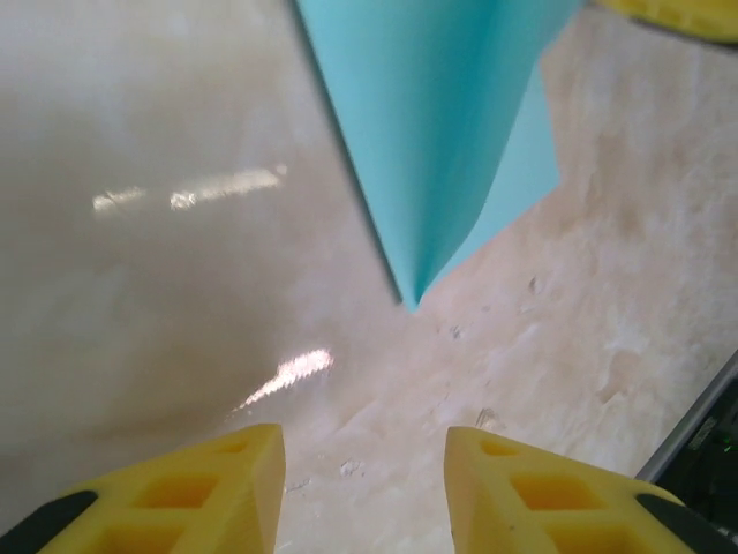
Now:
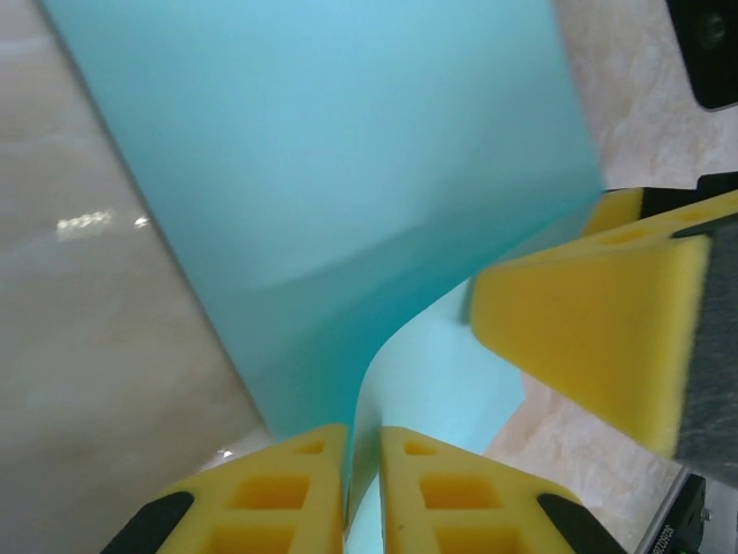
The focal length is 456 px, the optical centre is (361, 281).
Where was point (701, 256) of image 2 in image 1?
out of view
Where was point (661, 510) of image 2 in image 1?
[703, 398]
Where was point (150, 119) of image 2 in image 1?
out of view
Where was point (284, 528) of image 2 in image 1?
on the gripper
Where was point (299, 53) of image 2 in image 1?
out of view
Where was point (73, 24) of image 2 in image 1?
out of view
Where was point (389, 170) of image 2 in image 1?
out of view
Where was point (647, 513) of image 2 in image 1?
[688, 393]
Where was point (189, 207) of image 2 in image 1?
out of view
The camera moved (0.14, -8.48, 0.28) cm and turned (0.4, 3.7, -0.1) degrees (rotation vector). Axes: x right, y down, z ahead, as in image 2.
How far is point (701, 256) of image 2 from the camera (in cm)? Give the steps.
Match in image 1: out of view, so can't triangulate
Depth by eye ≈ 5.5 cm
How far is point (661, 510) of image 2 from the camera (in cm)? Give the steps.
Match in image 1: (703, 398)
Lens distortion: small
Corrected for the turn = (703, 398) rotated by (-0.4, -3.7, 0.1) degrees = (659, 397)
Parallax in y = 397 − 510 = -113 px
Pixels from centre = 397 − 281 = 116 px
Depth = (focal length × move down − pixels from centre × move ahead) ÷ parallax = (456 × (-8.48) − 116 × 0.28) ÷ (-113) = (-3866.88 − 32.48) ÷ (-113) = -3899.36 ÷ (-113) = 34.5 cm
